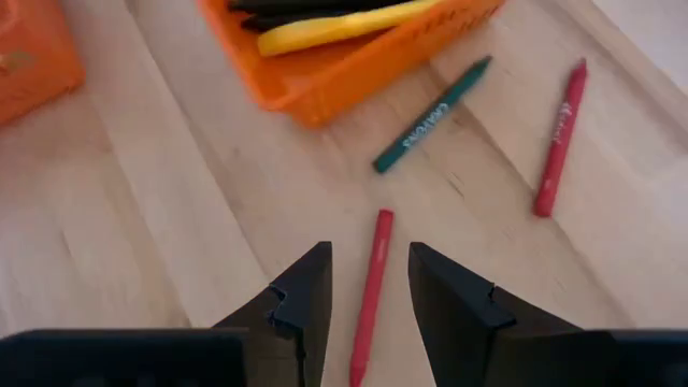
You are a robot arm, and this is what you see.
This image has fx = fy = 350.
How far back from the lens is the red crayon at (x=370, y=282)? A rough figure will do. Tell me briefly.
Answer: Close to 17 centimetres.
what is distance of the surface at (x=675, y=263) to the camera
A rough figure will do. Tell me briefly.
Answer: Its depth is about 16 centimetres.
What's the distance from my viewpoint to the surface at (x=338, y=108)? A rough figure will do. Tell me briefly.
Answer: Approximately 18 centimetres.
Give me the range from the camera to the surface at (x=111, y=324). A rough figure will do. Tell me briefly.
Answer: About 19 centimetres from the camera.
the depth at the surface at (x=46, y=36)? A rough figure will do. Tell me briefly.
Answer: Somewhere near 19 centimetres.
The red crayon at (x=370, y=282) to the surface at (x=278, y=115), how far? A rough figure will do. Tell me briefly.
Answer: Just about 10 centimetres.
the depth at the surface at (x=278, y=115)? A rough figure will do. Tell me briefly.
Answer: Depth: 20 centimetres.
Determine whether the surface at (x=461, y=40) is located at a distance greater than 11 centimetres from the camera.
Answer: yes
